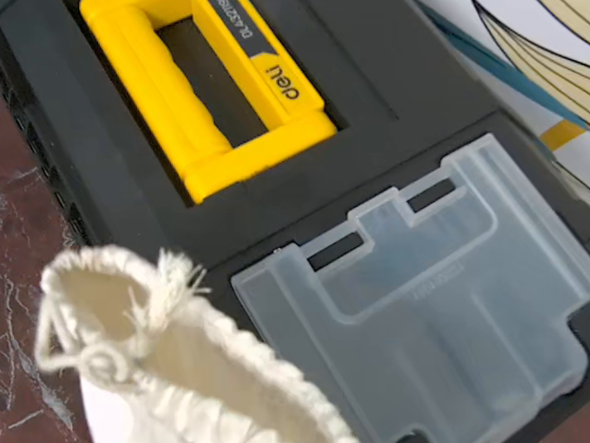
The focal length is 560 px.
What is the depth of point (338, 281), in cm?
21.4
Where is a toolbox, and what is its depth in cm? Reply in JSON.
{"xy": [339, 66], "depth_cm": 25.9}
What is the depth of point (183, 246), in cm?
21.5
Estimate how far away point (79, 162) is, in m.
0.240
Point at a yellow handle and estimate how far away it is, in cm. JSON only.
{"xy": [157, 57], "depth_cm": 25.2}
